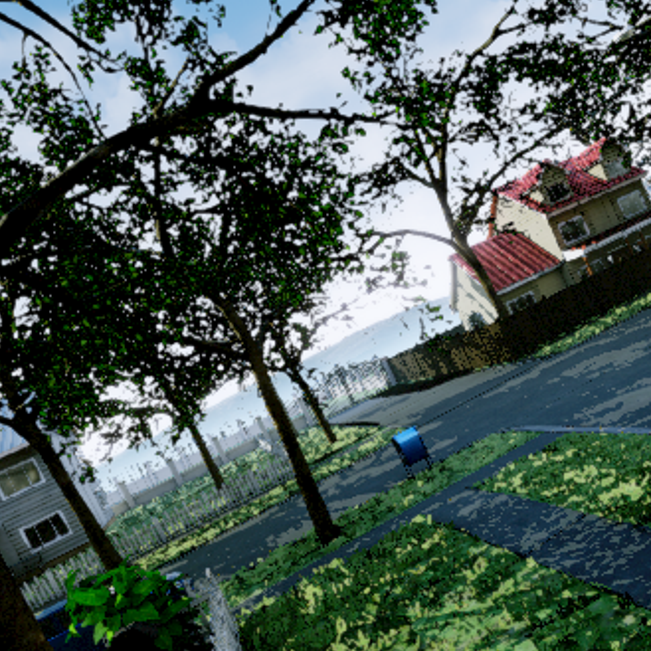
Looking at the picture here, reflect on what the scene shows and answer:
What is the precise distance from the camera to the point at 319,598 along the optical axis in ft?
34.2

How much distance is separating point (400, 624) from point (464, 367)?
29.9 metres

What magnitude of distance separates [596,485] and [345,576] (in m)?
4.70

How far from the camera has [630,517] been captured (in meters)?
8.05

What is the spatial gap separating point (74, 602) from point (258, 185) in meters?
8.42

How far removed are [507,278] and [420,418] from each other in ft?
47.5

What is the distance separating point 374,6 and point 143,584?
875cm

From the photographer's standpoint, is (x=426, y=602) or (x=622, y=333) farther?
(x=622, y=333)

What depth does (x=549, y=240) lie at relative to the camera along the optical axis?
3825cm

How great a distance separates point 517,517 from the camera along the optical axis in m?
10.1

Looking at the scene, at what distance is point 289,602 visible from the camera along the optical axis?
11.3 m

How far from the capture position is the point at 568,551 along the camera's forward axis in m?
8.00

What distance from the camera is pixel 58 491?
35.3 meters

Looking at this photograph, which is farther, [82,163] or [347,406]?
[347,406]

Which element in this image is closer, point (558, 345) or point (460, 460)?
point (460, 460)

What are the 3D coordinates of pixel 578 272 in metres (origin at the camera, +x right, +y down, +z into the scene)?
(15.89, -3.32, 37.51)

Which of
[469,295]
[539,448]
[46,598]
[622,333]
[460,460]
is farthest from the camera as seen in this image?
[469,295]

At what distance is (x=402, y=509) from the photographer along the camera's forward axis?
14.3m

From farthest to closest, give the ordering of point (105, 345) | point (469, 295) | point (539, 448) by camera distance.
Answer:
point (469, 295)
point (539, 448)
point (105, 345)

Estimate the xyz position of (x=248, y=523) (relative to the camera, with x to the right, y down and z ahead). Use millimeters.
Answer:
(-2476, 6896, 22367)

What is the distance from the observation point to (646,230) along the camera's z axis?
3889 centimetres

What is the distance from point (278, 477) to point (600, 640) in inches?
929

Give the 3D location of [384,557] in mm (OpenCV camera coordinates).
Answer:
(1154, 4310, 11495)
